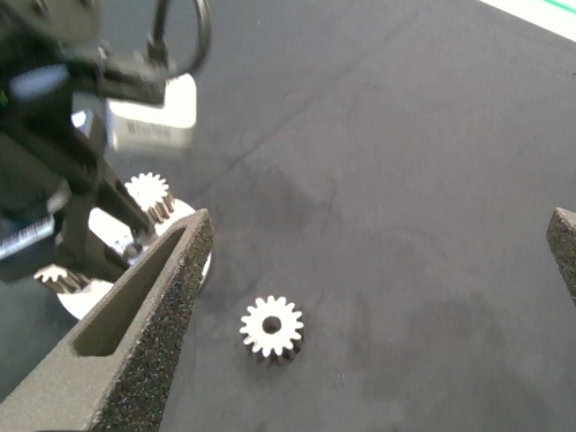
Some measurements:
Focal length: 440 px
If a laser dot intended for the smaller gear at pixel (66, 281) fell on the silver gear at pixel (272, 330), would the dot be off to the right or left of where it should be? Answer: right
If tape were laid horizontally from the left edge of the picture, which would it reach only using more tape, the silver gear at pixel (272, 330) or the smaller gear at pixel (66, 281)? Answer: the silver gear
